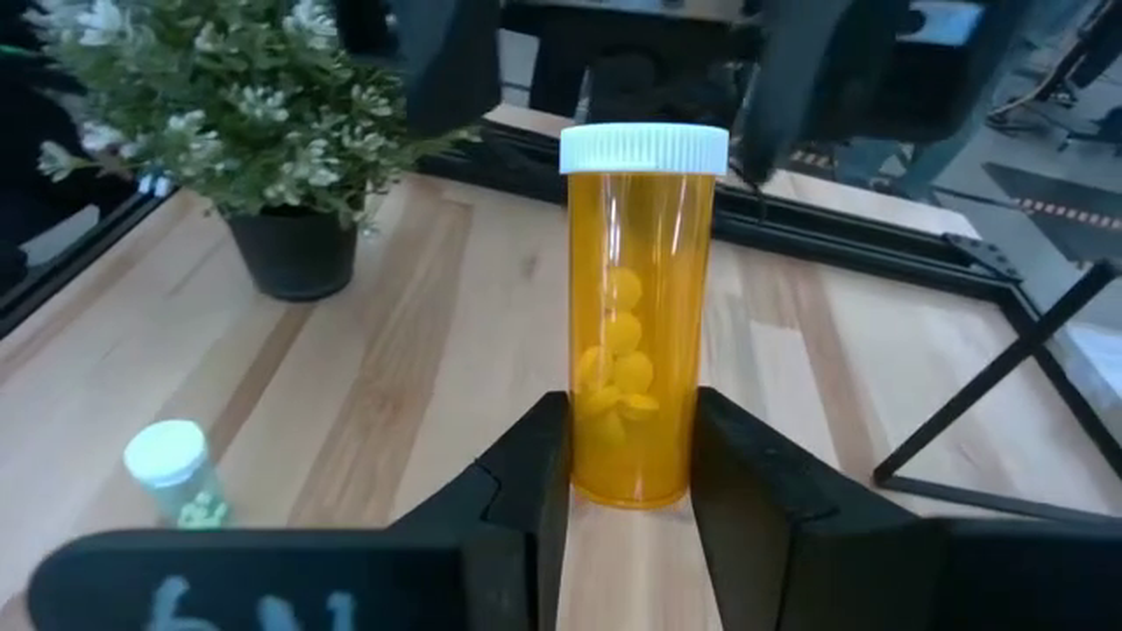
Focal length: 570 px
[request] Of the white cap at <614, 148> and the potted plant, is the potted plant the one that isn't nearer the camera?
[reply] Yes
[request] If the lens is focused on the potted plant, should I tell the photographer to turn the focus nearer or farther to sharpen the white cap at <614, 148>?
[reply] Nearer
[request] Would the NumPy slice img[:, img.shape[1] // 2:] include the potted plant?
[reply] No
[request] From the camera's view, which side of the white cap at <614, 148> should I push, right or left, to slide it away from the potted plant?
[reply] Left
